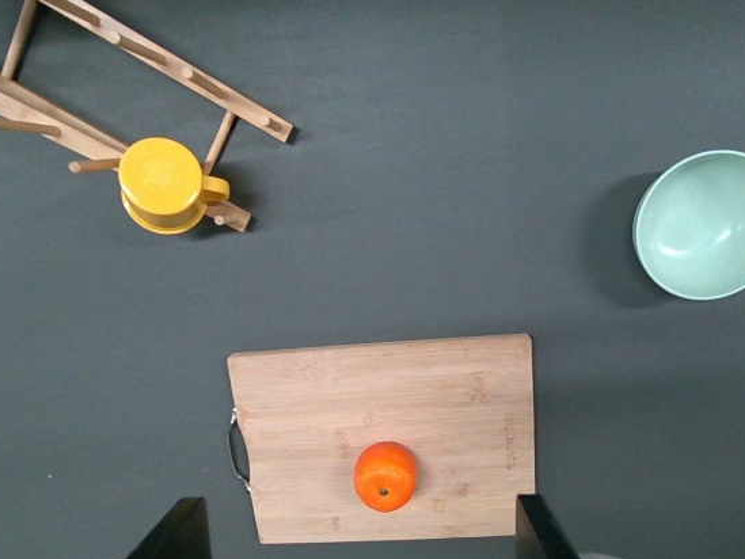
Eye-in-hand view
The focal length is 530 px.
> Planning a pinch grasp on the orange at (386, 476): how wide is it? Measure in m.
0.067
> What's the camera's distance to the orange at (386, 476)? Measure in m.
0.540
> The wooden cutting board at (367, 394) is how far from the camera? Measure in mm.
578
